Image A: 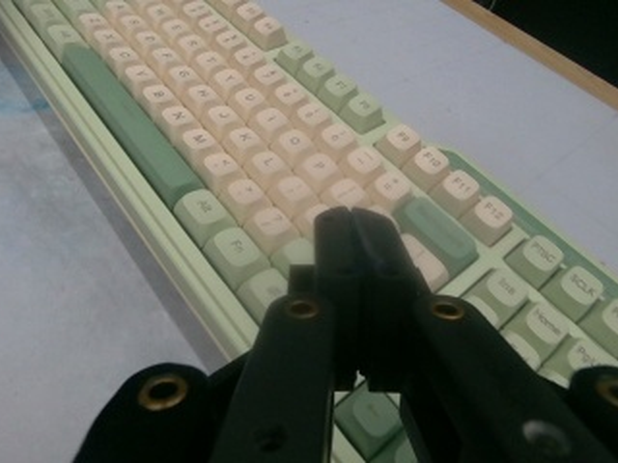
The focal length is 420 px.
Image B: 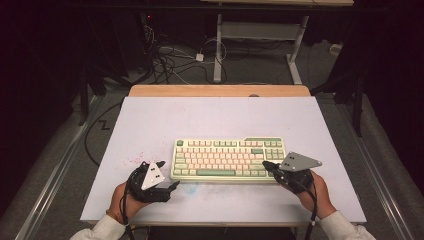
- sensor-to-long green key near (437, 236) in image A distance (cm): 18
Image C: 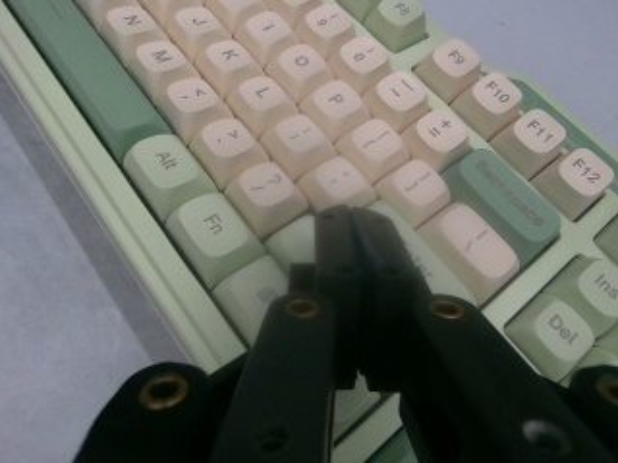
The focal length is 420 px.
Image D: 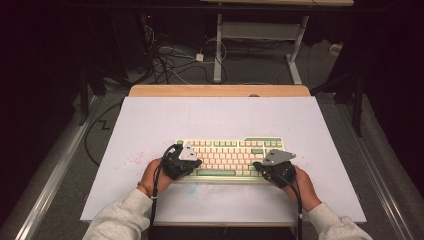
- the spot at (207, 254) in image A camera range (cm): 17
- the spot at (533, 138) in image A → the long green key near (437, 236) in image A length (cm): 18
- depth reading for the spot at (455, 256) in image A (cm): 17
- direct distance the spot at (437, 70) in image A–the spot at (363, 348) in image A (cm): 31
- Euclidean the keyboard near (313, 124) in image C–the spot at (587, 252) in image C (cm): 9
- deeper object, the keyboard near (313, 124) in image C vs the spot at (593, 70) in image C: spot at (593, 70) in image C
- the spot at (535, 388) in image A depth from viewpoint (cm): 5
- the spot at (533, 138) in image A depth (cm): 30
